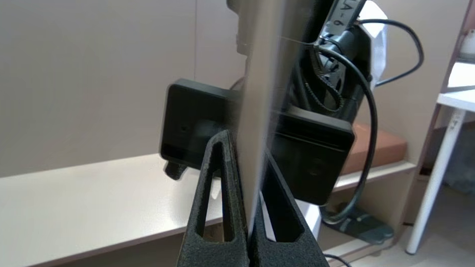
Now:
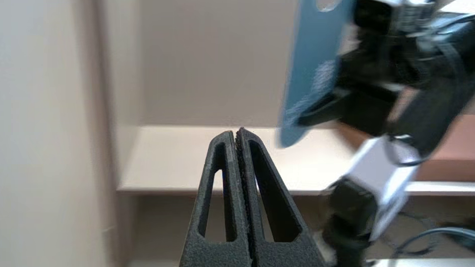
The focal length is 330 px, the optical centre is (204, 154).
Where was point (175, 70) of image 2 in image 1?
[14, 105]
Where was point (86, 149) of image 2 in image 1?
out of view
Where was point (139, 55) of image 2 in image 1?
out of view
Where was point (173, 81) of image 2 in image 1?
[14, 119]
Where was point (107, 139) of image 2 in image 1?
out of view
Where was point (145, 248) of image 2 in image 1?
out of view
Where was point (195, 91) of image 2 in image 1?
[47, 128]
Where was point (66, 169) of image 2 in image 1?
out of view
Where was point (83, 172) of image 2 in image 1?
out of view
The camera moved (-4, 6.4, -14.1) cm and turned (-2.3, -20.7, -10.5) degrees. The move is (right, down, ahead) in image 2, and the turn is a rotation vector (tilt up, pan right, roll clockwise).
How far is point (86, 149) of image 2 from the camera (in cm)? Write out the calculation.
Same point in image 1: out of view, so can't triangulate
Depth ≈ 72.7 cm
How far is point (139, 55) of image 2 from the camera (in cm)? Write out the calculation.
Same point in image 1: out of view, so can't triangulate
Depth ≈ 119.8 cm
